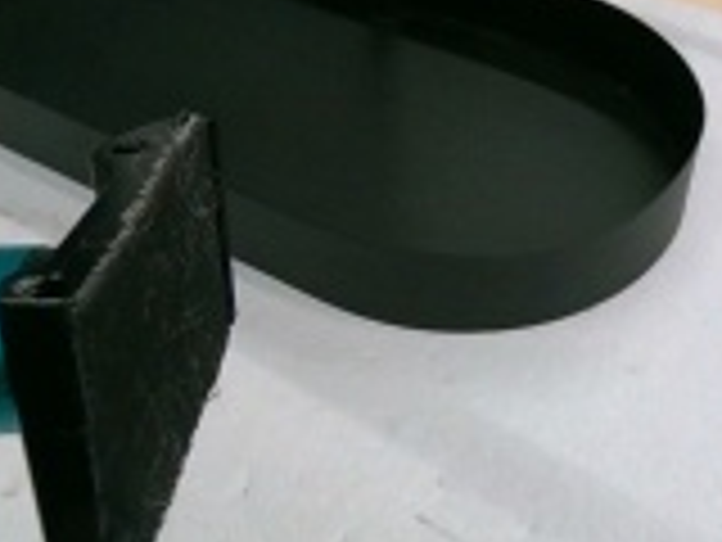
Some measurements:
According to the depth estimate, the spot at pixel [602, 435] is 9.7 in from the camera.
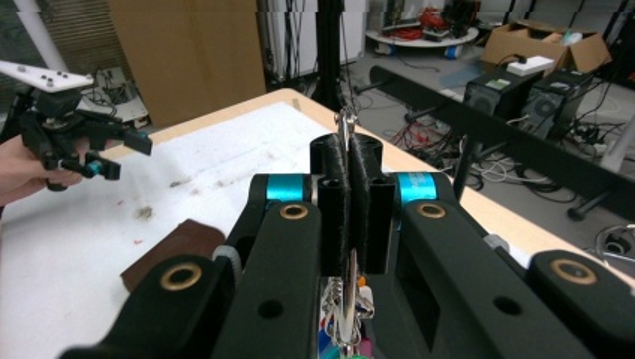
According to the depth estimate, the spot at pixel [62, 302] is 14.0 in from the camera.
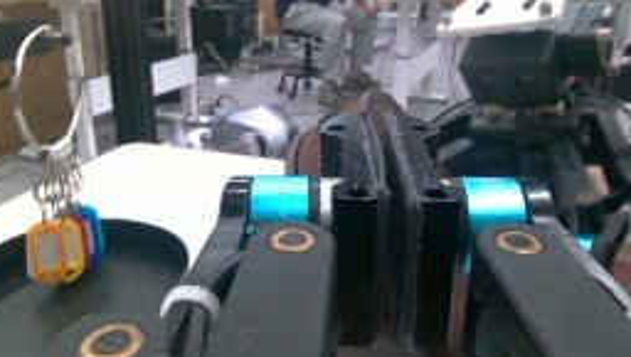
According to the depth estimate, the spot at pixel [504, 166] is 9.4 in from the camera.
